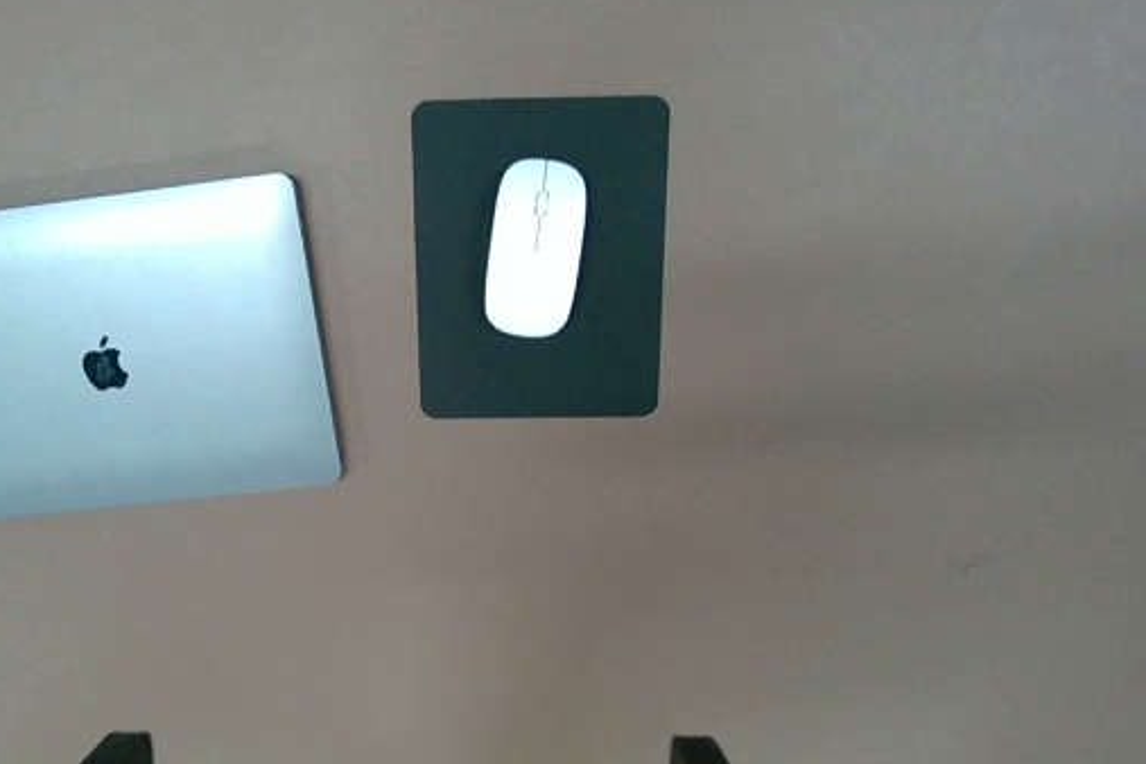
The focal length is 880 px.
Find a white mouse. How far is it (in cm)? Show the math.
Location: (536, 242)
Opposite edges: (524, 335), (548, 158)
Size in the image = sqrt((548 - 524)^2 + (335 - 158)^2) = 179 px
Actual size ≈ 11.2 cm
Distance = focal length * actual size / size in the image = 880 * 11.2 / 179 = 55.1 cm
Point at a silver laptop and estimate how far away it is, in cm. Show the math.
Location: (105, 351)
Opposite edges: (75, 202), (116, 505)
Size in the image = sqrt((116 - 75)^2 + (505 - 202)^2) = 306 px
Actual size ≈ 21.1 cm
Distance = focal length * actual size / size in the image = 880 * 21.1 / 306 = 60.7 cm
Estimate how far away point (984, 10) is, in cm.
53.4
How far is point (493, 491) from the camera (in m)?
0.631
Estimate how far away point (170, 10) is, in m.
0.545
